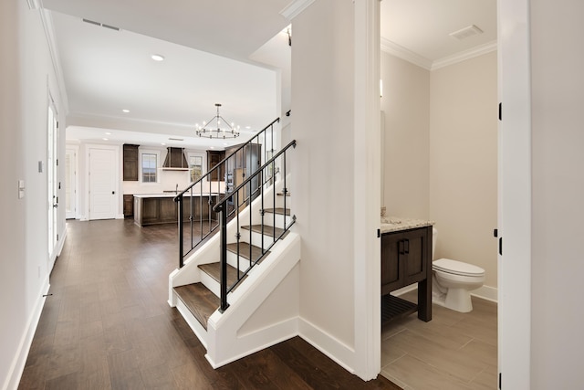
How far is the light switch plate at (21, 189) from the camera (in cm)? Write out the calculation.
Opposite edges: (21, 179), (21, 198)
Actual size ≈ 13.7 cm
Size in the image = 198 - 179 = 19 px
Focal length ≈ 280 px
Depth = focal length × actual size / size in the image = 280 × 13.7 / 19 = 201.9 cm
